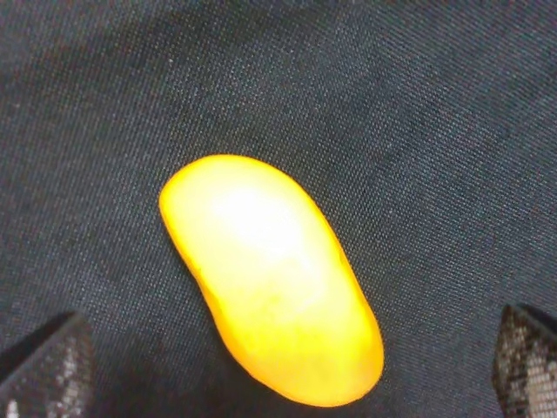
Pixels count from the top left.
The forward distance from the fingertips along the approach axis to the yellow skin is seven centimetres.
